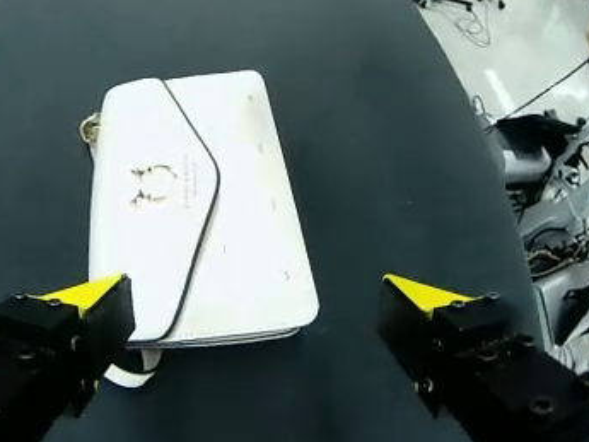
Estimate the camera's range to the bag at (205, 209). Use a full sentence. The camera is separated from the bag at (205, 209) by 0.212 meters.
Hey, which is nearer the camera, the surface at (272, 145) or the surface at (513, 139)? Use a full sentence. From the camera's viewpoint, the closer of the surface at (272, 145) and the surface at (513, 139) is the surface at (272, 145).
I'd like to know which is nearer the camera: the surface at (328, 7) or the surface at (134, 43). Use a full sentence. Of the two, the surface at (328, 7) and the surface at (134, 43), the one nearest the camera is the surface at (134, 43).
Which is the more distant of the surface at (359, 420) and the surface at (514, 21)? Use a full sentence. Out of the surface at (359, 420) and the surface at (514, 21), the one further from the camera is the surface at (514, 21).
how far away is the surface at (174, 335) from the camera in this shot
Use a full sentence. From the lens, the surface at (174, 335) is about 0.183 meters away.
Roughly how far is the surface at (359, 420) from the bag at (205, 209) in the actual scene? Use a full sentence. The surface at (359, 420) and the bag at (205, 209) are 0.191 meters apart.
